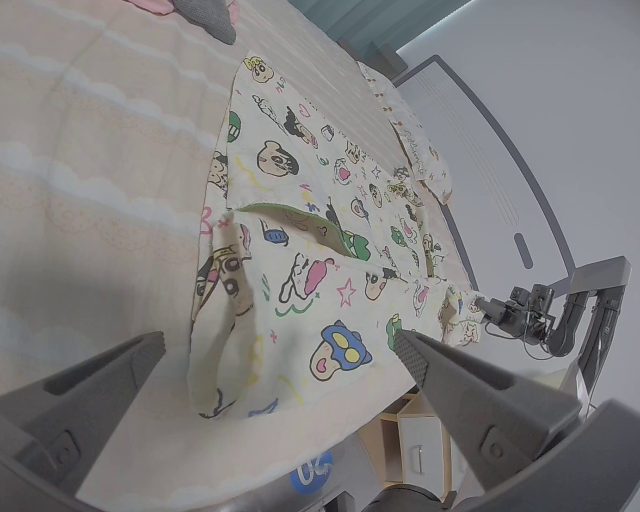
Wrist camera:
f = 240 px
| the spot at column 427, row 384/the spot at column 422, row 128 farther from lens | spot at column 422, row 128 |
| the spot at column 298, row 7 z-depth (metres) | 0.942 |
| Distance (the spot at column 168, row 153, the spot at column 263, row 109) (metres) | 0.125 |
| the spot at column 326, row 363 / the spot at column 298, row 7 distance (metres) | 1.696 |
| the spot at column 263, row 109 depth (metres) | 0.210 |
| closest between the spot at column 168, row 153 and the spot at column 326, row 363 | spot at column 168, row 153 |
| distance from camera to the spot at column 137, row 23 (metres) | 0.120 |
